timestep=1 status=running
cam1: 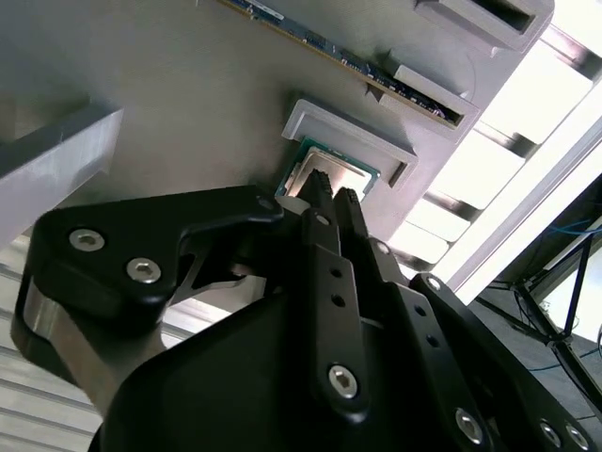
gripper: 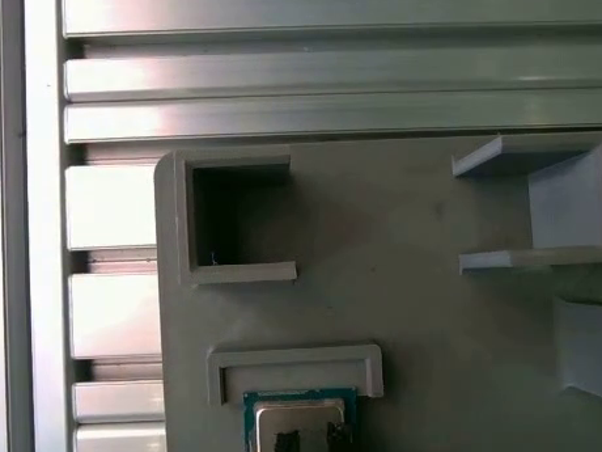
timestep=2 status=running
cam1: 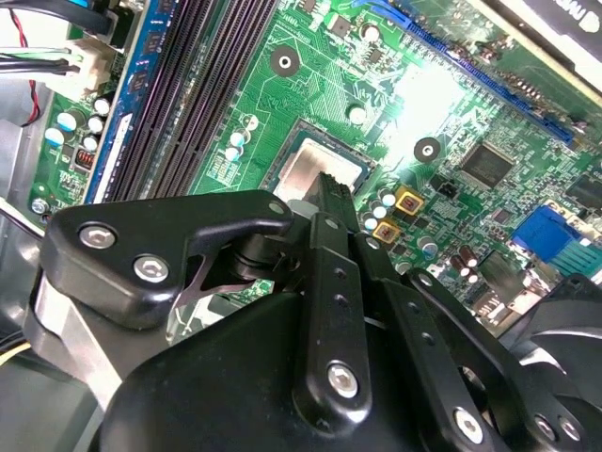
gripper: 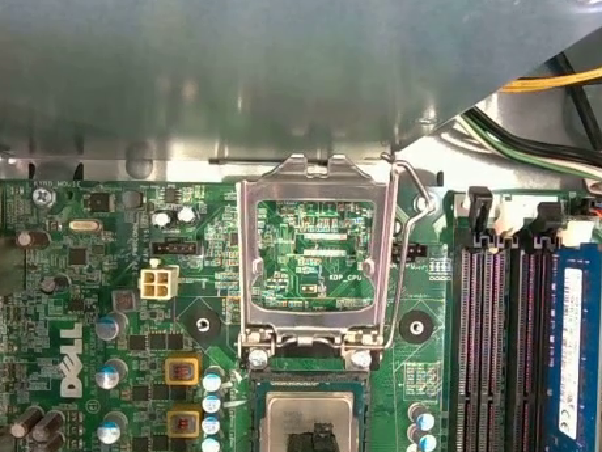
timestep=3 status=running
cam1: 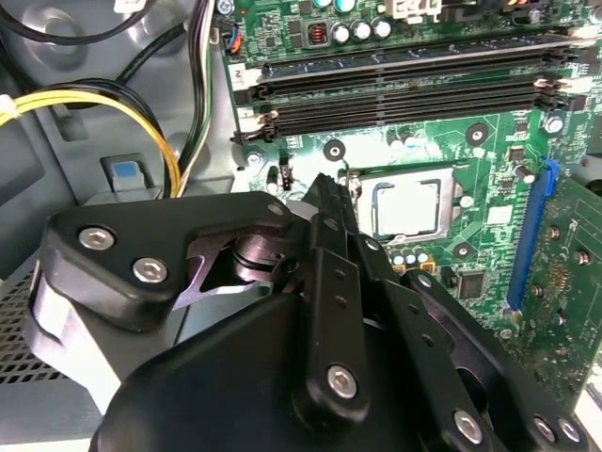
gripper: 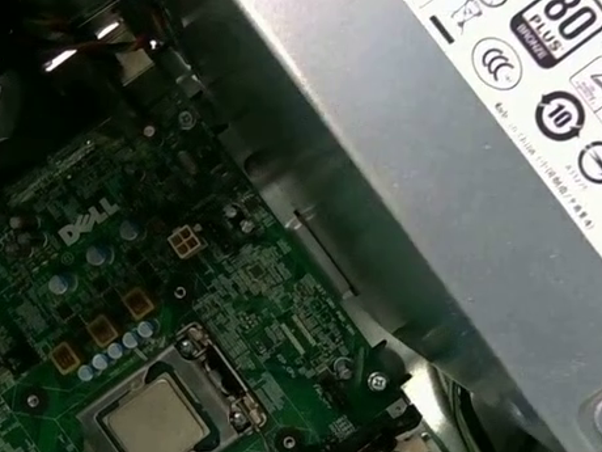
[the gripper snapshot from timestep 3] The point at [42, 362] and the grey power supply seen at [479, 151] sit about 20 centimetres from each other.
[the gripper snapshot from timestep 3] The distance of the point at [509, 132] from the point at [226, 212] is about 14 centimetres.
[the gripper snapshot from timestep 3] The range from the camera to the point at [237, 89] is 14 centimetres.
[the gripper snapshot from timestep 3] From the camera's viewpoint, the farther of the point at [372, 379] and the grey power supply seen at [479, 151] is the point at [372, 379].
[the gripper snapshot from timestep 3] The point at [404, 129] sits 7 centimetres from the camera.
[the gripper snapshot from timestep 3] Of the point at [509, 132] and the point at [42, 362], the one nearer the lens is the point at [509, 132].
